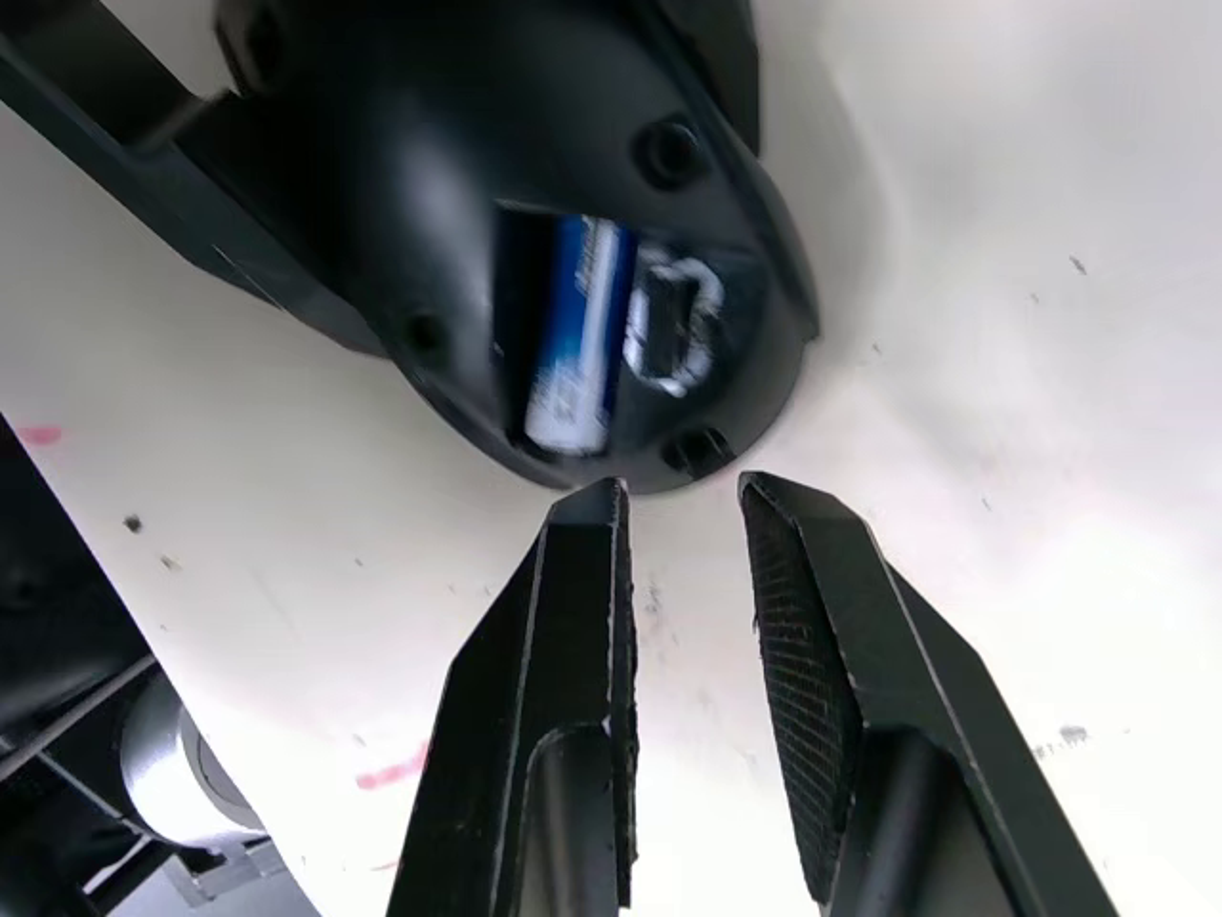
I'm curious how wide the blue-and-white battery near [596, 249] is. 1.1 cm
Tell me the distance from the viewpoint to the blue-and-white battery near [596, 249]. Estimated at 10.1 cm.
